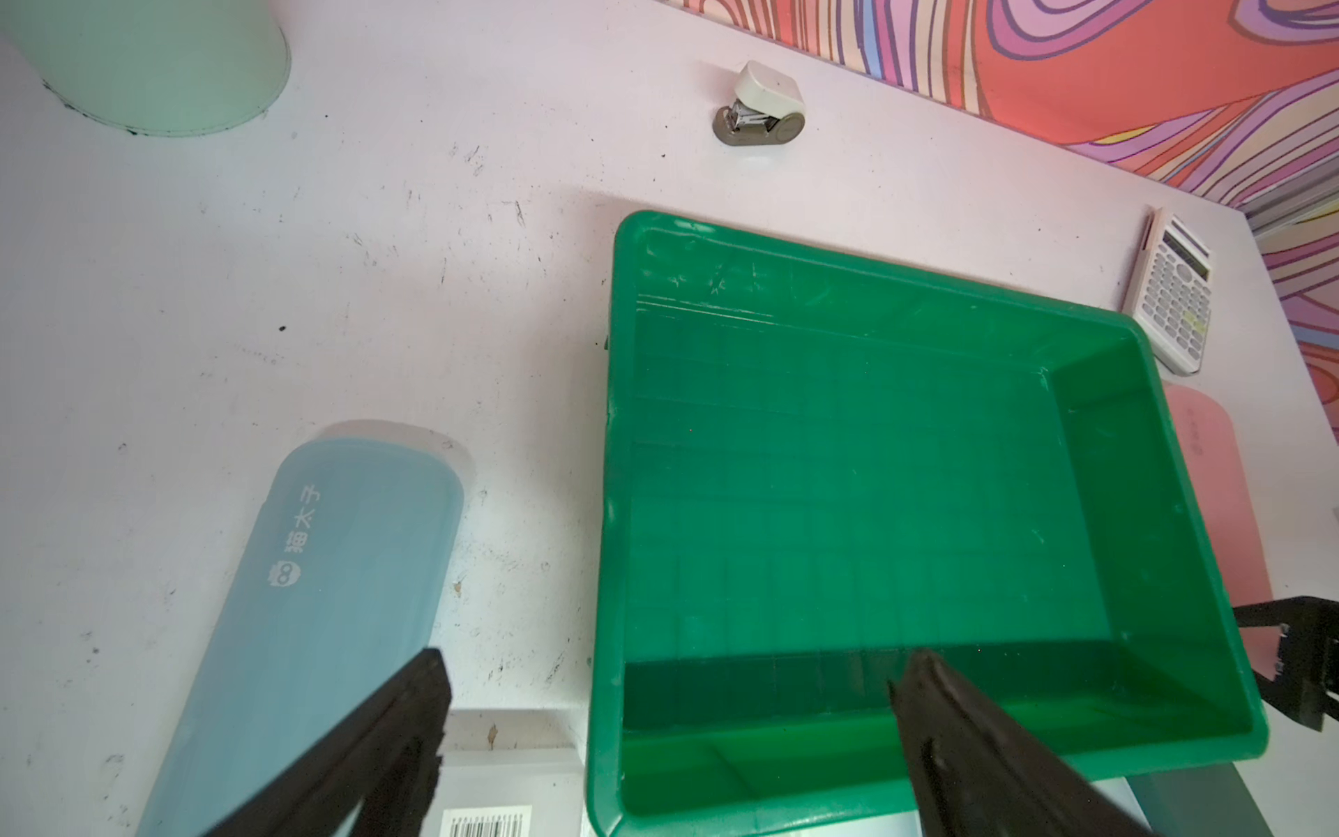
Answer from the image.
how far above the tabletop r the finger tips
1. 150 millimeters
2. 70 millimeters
1.
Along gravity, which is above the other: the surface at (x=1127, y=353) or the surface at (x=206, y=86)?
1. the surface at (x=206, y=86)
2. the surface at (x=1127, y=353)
2.
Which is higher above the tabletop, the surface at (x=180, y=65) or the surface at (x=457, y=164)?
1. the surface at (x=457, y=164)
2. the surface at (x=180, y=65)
2.
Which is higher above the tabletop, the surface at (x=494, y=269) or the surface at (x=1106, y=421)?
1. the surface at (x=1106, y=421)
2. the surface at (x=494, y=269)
1.
